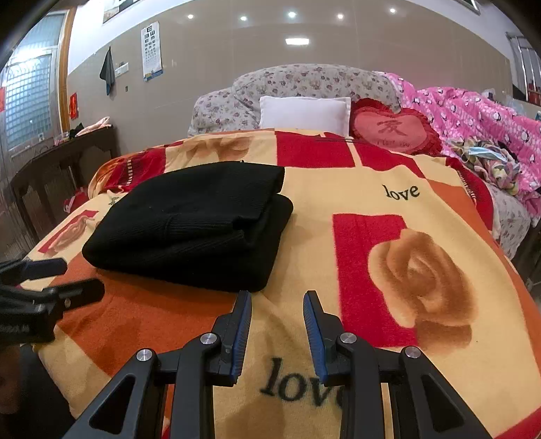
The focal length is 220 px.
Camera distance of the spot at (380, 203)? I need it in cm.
24.7 centimetres
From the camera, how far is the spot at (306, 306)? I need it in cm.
10.9 centimetres
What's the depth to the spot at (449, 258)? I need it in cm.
16.1 centimetres
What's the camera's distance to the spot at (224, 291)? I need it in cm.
15.7 centimetres
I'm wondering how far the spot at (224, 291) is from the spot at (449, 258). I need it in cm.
21.8 centimetres
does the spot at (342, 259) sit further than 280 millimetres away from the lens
nope
